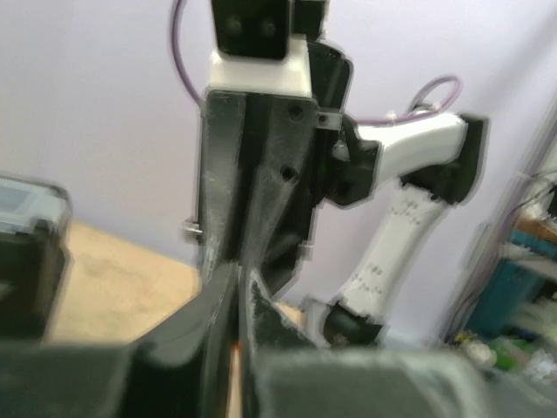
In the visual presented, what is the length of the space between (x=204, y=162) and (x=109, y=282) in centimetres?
57.4

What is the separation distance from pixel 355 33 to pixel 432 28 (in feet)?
0.490

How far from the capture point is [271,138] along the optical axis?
0.187 m

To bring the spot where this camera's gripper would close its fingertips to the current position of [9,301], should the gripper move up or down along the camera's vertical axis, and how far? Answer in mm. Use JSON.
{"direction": "down", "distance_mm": 56}

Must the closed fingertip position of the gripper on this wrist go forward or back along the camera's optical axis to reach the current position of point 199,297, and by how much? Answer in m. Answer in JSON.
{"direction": "back", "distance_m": 0.043}

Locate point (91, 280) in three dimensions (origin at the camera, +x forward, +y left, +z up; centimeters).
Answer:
(65.1, 33.5, -12.8)

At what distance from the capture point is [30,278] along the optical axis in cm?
32.5

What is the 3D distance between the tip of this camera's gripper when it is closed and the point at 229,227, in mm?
32

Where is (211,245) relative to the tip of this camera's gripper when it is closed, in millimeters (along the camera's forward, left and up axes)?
(18, 15, 9)

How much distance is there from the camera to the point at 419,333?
0.881m

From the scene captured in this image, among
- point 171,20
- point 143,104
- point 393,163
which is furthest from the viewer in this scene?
point 143,104

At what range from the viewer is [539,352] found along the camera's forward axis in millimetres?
851

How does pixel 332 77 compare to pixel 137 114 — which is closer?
pixel 332 77

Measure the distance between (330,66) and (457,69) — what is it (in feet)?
2.019

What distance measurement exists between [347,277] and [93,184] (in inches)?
25.78

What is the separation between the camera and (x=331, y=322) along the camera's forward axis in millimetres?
536

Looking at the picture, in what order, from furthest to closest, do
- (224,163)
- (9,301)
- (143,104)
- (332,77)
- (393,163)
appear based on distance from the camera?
(143,104), (393,163), (9,301), (332,77), (224,163)

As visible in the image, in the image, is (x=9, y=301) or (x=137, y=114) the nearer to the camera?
(x=9, y=301)

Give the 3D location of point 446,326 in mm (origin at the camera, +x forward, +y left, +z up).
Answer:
(846, -371, -261)

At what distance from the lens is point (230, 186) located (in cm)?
18.1

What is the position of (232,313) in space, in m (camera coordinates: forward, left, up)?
(0.100, 0.012, -0.028)

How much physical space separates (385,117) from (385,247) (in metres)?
0.370

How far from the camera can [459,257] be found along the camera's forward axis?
0.838 metres

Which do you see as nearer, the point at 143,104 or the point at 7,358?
the point at 7,358

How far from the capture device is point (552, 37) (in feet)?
2.439

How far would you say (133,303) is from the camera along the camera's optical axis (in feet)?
2.079

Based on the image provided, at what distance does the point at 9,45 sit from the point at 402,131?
33.63 inches
